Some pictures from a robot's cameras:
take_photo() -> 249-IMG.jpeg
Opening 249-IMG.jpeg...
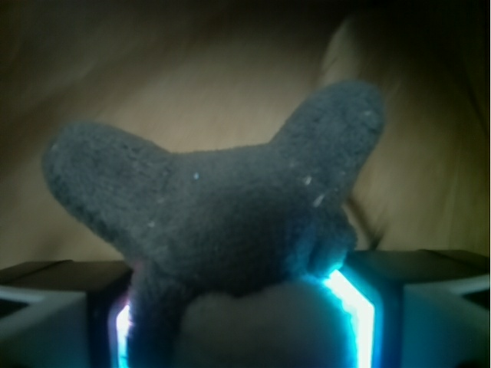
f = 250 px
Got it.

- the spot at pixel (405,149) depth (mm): 75
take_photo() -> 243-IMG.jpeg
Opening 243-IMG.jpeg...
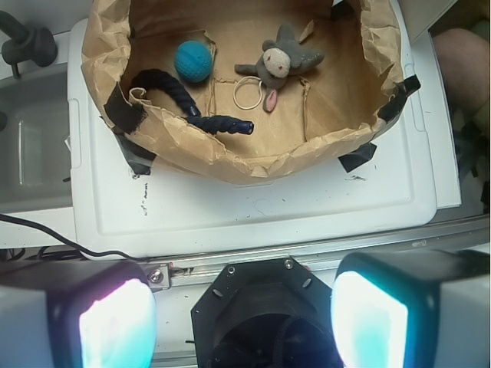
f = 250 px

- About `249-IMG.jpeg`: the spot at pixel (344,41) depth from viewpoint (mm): 68
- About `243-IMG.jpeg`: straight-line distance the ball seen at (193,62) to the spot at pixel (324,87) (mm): 147
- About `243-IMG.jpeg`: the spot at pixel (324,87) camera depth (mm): 282
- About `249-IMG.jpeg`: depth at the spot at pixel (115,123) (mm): 67
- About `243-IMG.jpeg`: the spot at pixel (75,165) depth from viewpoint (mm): 283
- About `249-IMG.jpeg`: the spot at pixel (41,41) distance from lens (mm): 56
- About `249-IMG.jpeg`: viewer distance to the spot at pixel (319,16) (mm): 67
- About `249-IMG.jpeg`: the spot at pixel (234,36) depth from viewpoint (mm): 66
